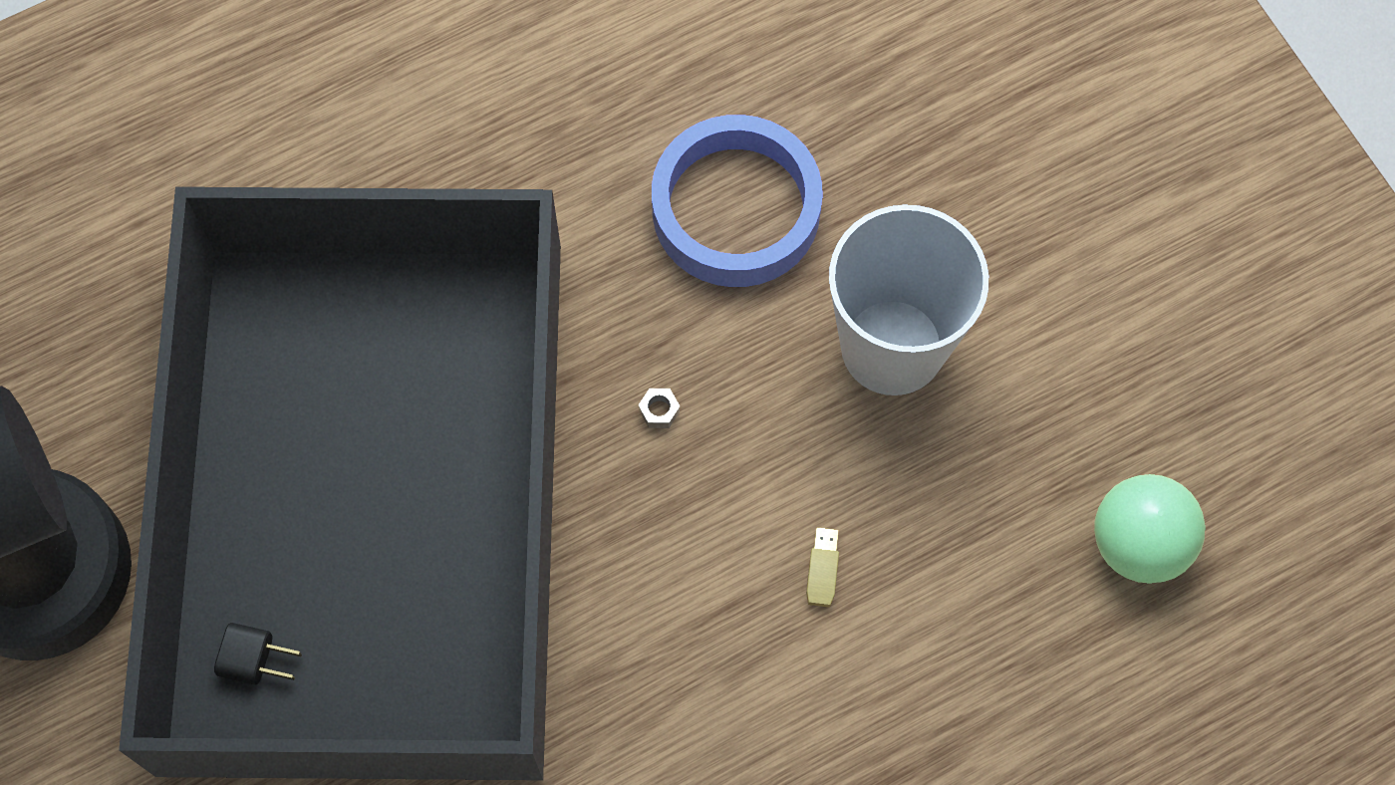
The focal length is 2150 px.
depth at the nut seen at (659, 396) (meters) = 1.17
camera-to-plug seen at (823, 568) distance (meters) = 1.14
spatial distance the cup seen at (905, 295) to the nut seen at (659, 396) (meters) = 0.15
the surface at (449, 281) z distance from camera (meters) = 1.20
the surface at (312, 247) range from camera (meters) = 1.20
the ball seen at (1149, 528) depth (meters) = 1.10
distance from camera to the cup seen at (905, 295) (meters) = 1.19
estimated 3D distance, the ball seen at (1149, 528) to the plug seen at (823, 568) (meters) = 0.17
